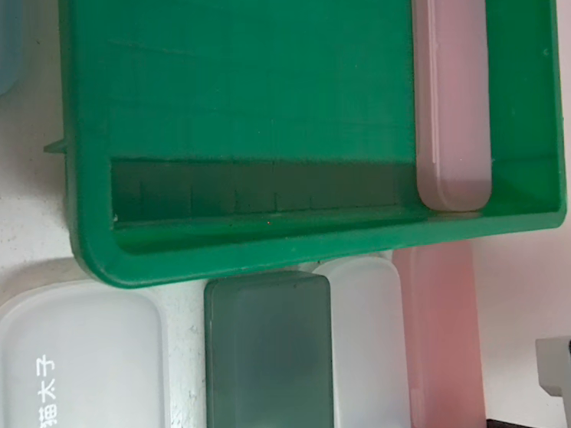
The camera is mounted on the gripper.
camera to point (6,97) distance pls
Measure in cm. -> 20.1 centimetres.
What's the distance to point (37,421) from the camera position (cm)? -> 19.1 centimetres.
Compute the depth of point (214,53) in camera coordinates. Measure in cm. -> 26.5 centimetres.
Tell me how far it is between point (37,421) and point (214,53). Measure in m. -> 0.179 metres.
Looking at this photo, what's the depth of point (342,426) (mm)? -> 326 millimetres.
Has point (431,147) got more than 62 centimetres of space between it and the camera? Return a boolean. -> False
